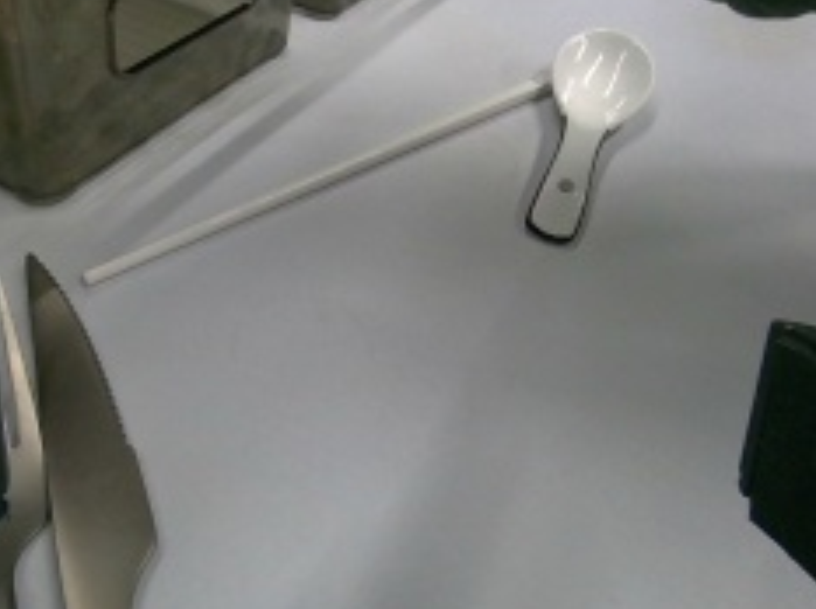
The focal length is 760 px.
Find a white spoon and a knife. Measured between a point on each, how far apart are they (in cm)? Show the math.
White spoon: at (600, 68), depth ≈ 32.2 cm
Knife: at (96, 481), depth ≈ 17.4 cm
Gap across the image ≈ 22.2 cm
Depth gap = 32.2 − 17.4 = 14.8 cm
Straight-line distance = √(gap across the image² + depth gap²) = √(22.2² + 14.8²) = 26.7 cm
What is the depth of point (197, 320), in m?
0.215
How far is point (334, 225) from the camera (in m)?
0.251
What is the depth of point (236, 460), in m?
0.185
